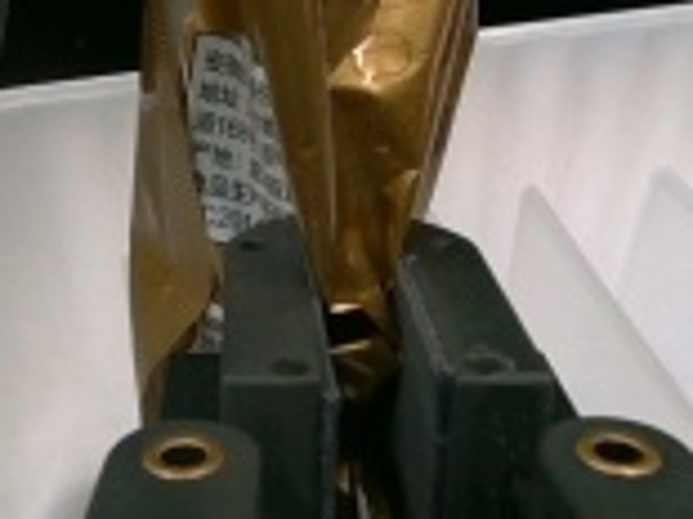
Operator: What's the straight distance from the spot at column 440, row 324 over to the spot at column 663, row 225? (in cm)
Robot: approx 13.6 centimetres
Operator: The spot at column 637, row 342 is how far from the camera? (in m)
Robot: 0.197 metres or so.
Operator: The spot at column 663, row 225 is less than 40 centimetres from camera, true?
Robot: Yes.
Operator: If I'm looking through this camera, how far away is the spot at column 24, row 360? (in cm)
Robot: Close to 18.6 centimetres.
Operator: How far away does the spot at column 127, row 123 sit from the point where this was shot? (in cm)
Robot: Close to 16.8 centimetres.
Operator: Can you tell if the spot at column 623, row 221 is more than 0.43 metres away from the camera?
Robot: No.
